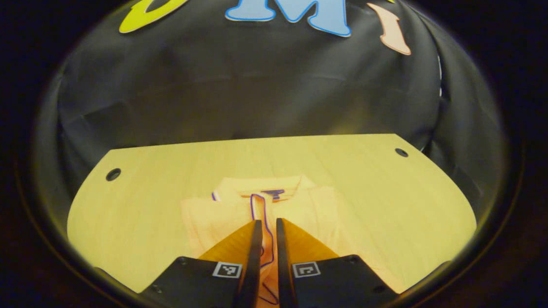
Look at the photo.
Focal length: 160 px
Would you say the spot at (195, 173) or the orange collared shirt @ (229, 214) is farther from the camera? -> spot at (195, 173)
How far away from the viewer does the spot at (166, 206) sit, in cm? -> 19.4
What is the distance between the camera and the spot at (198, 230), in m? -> 0.161
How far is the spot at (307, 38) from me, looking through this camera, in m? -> 0.275
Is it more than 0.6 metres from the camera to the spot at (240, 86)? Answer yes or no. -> No
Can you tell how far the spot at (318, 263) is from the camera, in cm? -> 6.4
